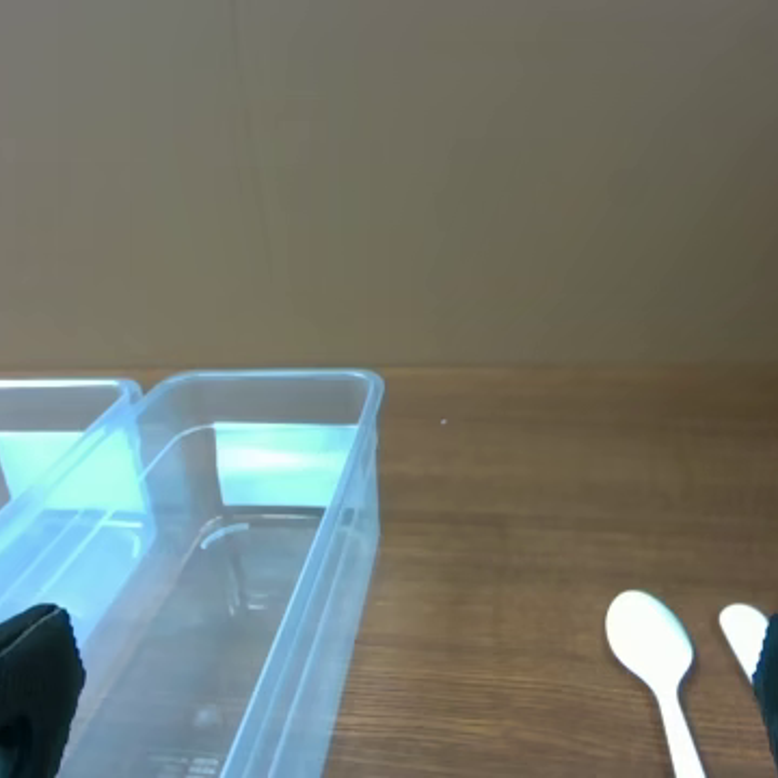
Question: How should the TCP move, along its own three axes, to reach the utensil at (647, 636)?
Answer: 0.107m right; 0.172m down; 0.180m forward

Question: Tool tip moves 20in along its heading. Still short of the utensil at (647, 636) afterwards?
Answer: nope

